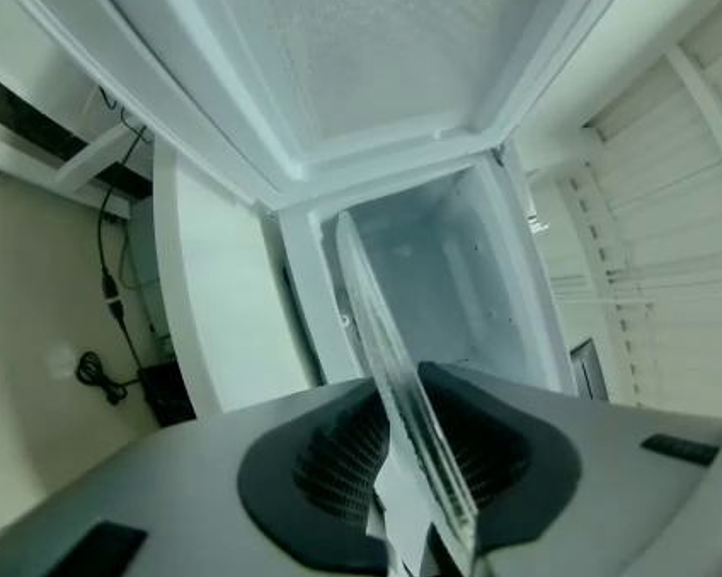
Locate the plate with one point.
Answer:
(397, 354)

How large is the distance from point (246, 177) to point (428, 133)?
0.469 feet

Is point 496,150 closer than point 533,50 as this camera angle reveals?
No

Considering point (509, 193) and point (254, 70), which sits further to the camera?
point (509, 193)

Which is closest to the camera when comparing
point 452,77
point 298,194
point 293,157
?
point 452,77

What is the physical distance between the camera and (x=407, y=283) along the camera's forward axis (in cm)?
48.1

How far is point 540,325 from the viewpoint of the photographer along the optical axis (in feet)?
0.742

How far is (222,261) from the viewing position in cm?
16.9

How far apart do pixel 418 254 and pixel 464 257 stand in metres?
0.096

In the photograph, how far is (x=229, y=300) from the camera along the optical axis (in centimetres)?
16.6

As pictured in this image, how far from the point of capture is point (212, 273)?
154 mm

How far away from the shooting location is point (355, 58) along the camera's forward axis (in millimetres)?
99

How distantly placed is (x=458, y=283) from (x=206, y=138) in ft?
1.383

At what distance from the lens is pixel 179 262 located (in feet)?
0.420

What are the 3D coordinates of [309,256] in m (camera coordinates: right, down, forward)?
(-0.048, -0.029, 0.236)

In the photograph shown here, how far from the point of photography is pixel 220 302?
0.514 ft

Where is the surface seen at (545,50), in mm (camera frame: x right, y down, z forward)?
(100, -132, 83)

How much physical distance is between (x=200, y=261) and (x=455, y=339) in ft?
1.456
